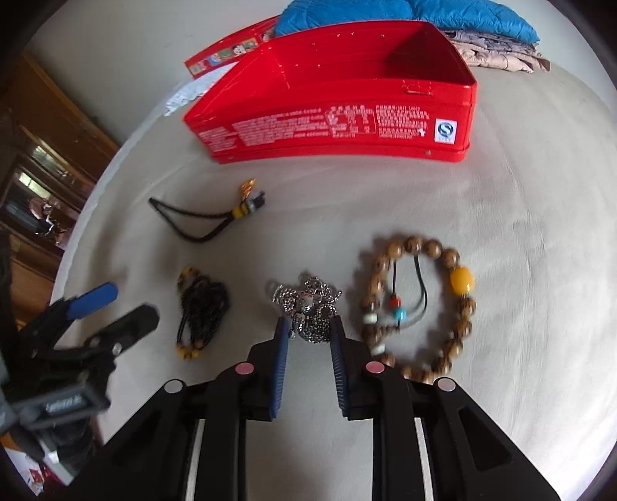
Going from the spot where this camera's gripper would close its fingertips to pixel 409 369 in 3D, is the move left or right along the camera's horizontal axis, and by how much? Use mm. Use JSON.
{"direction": "right", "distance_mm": 51}

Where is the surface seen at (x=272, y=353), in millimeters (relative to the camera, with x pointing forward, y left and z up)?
(90, 14, -37)

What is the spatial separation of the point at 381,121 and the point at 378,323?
0.425 feet

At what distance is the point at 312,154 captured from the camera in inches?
7.29

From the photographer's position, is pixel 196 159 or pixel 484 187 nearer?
pixel 484 187

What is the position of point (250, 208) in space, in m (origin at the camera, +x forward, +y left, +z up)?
(0.173, 0.044, 0.041)

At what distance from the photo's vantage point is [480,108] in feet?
0.504

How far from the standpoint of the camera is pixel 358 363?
0.084 meters

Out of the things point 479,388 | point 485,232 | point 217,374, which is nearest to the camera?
point 479,388

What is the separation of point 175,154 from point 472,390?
412mm

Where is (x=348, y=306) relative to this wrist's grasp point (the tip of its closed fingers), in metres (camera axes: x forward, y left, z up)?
(0.001, -0.022, 0.012)

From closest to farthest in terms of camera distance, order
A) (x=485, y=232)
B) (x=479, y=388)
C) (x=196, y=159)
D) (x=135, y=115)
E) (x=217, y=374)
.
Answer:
(x=479, y=388) → (x=485, y=232) → (x=217, y=374) → (x=196, y=159) → (x=135, y=115)

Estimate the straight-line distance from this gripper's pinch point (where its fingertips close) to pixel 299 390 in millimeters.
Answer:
37

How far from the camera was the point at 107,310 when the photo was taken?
21.0cm

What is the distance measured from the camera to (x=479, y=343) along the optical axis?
98mm

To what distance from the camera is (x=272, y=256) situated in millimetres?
159

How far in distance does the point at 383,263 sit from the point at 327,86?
11.5 centimetres

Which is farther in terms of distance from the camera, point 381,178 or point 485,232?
point 381,178

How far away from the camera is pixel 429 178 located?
14.4 centimetres

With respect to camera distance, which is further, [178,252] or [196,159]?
[196,159]

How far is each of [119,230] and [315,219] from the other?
303 millimetres

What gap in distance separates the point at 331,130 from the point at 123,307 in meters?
0.267

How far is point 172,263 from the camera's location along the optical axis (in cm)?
19.1

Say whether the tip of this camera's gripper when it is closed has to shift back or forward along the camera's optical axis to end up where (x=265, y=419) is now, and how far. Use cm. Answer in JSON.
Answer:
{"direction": "back", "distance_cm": 6.4}

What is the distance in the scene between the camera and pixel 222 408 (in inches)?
2.24

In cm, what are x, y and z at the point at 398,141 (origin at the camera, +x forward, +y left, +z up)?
(14.6, -6.5, 8.7)

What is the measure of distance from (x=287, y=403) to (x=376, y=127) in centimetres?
18.6
